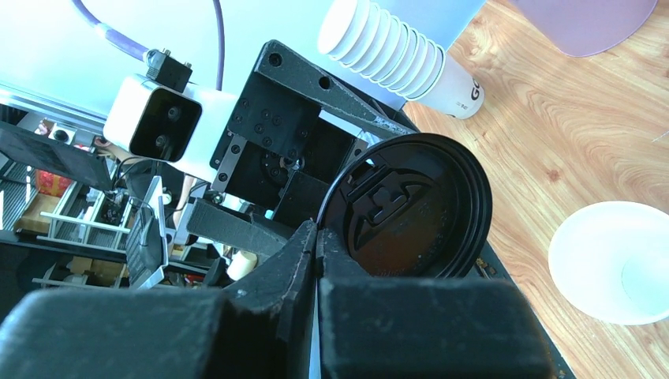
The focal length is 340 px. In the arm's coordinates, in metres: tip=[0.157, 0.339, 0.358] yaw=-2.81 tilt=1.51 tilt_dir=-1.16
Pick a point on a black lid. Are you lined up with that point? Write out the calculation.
Black lid: at (407, 205)
Going straight down, the gripper lands at: (385, 249)
Offset right in the picture ~ 0.020 m
Offset up in the picture ~ 0.015 m
Picture right, in the arm's axes = (cos(yaw), sin(yaw)) = (cos(-2.81), sin(-2.81)) = (-0.946, -0.326)
Picture up, in the arm's axes = (-sin(yaw), cos(yaw)) = (0.326, -0.946)
Move = offset right * picture right + offset up * picture up = 0.020 * (-0.946, -0.326) + 0.015 * (0.326, -0.946) = (-0.014, -0.021) m
New position = tip + move = (0.157, 0.339) + (-0.014, -0.021) = (0.143, 0.318) m
Distance to move = sqrt((-0.014)**2 + (-0.021)**2) = 0.025 m
Lined up (within 0.02 m)? 0.025 >= 0.02, so no
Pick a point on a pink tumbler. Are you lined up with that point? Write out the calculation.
Pink tumbler: at (586, 25)
Going straight down, the gripper lands at: (385, 249)
Offset right in the picture ~ 0.103 m
Offset up in the picture ~ 0.289 m
Picture right, in the arm's axes = (cos(yaw), sin(yaw)) = (cos(-2.81), sin(-2.81)) = (-0.946, -0.326)
Picture up, in the arm's axes = (-sin(yaw), cos(yaw)) = (0.326, -0.946)
Move = offset right * picture right + offset up * picture up = 0.103 * (-0.946, -0.326) + 0.289 * (0.326, -0.946) = (-0.003, -0.307) m
New position = tip + move = (0.157, 0.339) + (-0.003, -0.307) = (0.154, 0.032) m
Distance to move = sqrt((-0.003)**2 + (-0.307)**2) = 0.307 m
Lined up (within 0.02 m)? 0.307 >= 0.02, so no
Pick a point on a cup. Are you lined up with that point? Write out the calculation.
Cup: at (609, 244)
Going straight down, the gripper lands at: (385, 249)
Offset right in the picture ~ 0.028 m
Offset up in the picture ~ 0.055 m
Picture right, in the arm's axes = (cos(yaw), sin(yaw)) = (cos(-2.81), sin(-2.81)) = (-0.946, -0.326)
Picture up, in the arm's axes = (-sin(yaw), cos(yaw)) = (0.326, -0.946)
Move = offset right * picture right + offset up * picture up = 0.028 * (-0.946, -0.326) + 0.055 * (0.326, -0.946) = (-0.009, -0.061) m
New position = tip + move = (0.157, 0.339) + (-0.009, -0.061) = (0.148, 0.278) m
Distance to move = sqrt((-0.009)**2 + (-0.061)**2) = 0.062 m
Lined up (within 0.02 m)? 0.062 >= 0.02, so no
